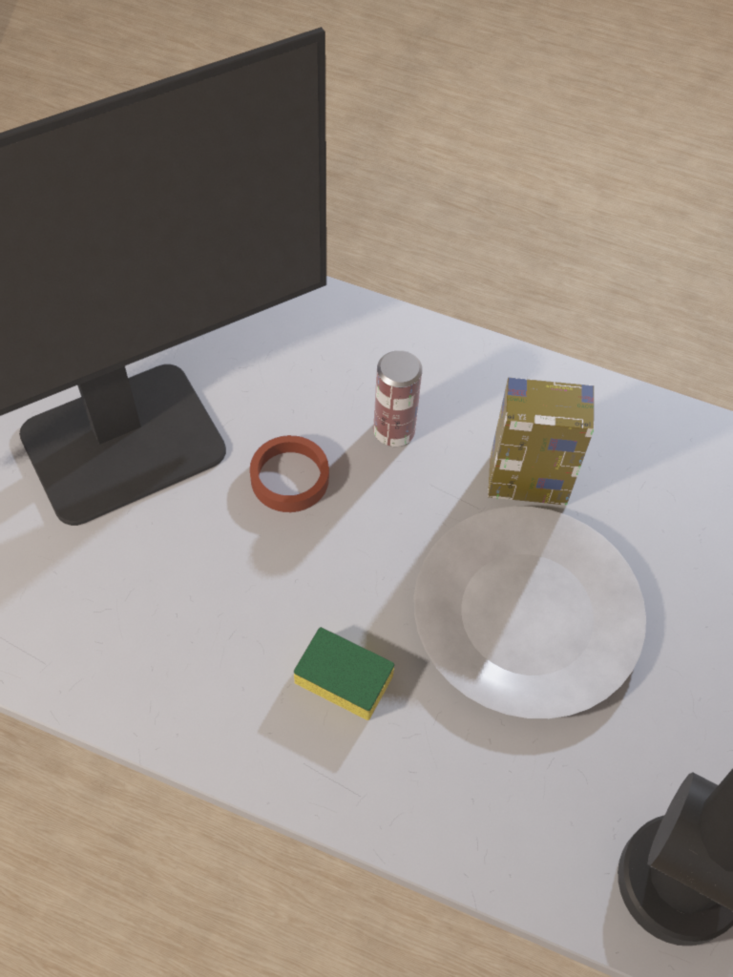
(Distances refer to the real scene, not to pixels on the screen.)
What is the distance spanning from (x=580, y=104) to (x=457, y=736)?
2305mm

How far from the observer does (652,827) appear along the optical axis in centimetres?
112.3

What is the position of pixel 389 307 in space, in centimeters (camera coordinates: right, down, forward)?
(3.2, -24.5, 150.7)

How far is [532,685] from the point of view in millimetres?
1226

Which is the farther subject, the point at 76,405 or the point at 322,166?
the point at 76,405

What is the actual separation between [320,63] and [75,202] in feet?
0.873

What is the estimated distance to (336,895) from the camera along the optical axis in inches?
77.13

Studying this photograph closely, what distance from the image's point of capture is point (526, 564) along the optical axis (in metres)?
1.307

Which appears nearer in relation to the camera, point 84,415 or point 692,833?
point 692,833

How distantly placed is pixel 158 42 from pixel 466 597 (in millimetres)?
2397

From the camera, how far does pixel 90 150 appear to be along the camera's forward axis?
100.2 centimetres

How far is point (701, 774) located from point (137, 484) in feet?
2.365

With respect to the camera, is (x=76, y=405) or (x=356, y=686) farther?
(x=76, y=405)

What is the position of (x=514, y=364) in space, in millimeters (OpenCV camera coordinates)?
(195, -162, 1462)

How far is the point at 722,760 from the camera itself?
3.924ft

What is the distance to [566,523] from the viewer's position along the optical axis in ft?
4.332

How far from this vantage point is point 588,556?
130.5cm

